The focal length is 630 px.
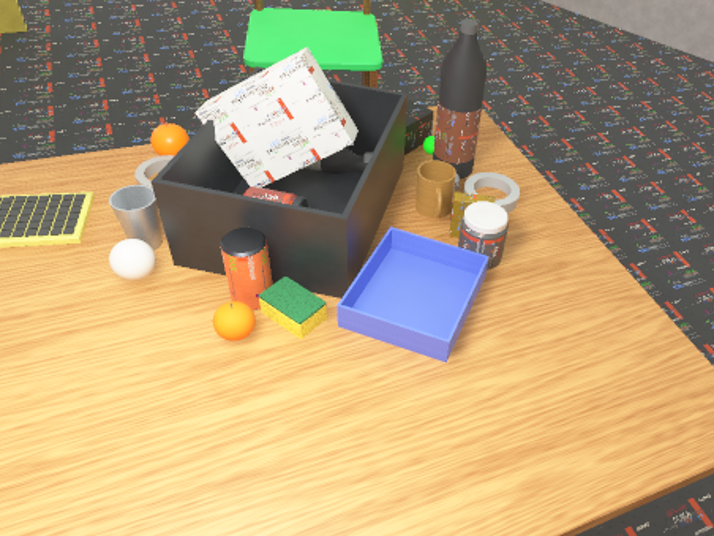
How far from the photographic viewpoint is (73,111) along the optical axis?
8.882 ft

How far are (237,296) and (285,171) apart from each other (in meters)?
0.27

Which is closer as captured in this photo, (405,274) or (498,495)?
(498,495)

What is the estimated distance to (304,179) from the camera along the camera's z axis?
4.261ft

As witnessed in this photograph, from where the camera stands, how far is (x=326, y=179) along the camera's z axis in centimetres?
130.0

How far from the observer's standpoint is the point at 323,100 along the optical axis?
1.08 m

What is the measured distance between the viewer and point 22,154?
8.154 feet

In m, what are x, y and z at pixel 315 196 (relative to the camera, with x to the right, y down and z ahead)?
(-0.076, -0.138, 1.257)

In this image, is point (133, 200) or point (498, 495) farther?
point (133, 200)

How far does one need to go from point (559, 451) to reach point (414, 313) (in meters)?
0.32

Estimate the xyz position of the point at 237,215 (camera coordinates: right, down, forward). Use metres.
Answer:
(-0.176, -0.079, 1.001)

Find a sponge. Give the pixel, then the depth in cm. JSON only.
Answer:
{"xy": [293, 307], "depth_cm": 99.2}

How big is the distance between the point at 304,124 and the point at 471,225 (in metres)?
0.33

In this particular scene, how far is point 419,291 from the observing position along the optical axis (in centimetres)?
106.7

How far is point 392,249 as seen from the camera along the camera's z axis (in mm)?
1146

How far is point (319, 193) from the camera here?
1265 mm

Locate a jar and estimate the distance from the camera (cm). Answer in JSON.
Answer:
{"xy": [484, 231], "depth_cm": 104.5}

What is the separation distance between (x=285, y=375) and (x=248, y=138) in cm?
43.6

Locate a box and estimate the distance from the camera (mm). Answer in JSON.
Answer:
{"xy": [280, 120], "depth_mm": 1115}
